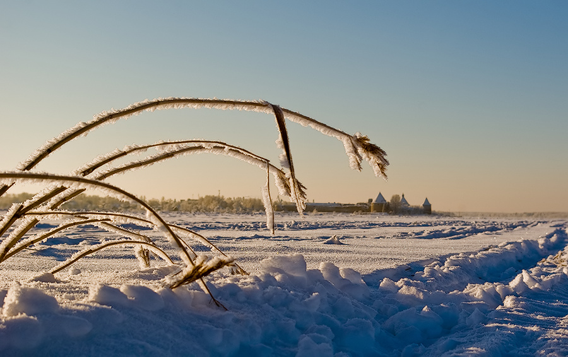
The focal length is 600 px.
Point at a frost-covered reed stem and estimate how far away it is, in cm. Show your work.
Location: (104, 118)
Endpoints: (38, 148), (384, 153)
Size in pixels = sqrt((384 - 38)**2 + (153 - 148)**2) = 346 px
Real size ~ 71.6 cm
Depth = focal length * real size / size in pixels = 600 * 71.6 / 346 = 124.2 cm
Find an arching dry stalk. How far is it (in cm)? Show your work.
Location: (107, 245)
Endpoints: (49, 272), (163, 250)
Size in pixels = sqrt((163 - 49)**2 + (272 - 250)**2) = 116 px
Real size ~ 30.1 cm
Depth = focal length * real size / size in pixels = 600 * 30.1 / 116 = 155.7 cm
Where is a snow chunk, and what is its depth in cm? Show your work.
Location: (285, 265)
Endpoints: (260, 264), (305, 265)
Size in pixels = sqrt((305 - 260)**2 + (265 - 264)**2) = 45 px
Real size ~ 12.2 cm
Depth = focal length * real size / size in pixels = 600 * 12.2 / 45 = 162.7 cm
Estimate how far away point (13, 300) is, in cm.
113.0
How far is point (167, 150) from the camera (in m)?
1.367
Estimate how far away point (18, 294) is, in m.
1.140
